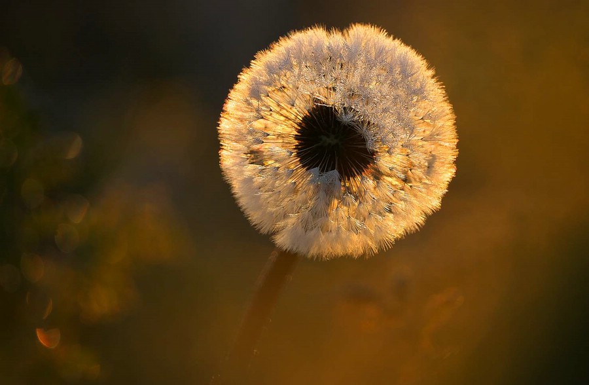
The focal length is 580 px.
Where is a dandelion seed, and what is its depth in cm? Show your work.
Location: (338, 142)
Edge pixels: (222, 165), (452, 116)
Size in pixels = sqrt((452 - 222)^2 + (165 - 116)^2) = 235 px
True size: about 4.4 cm
Depth = focal length * true size / size in pixels = 580 * 4.4 / 235 = 10.9 cm
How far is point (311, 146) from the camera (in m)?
0.106
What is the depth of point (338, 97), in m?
0.104
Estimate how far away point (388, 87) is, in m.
0.107
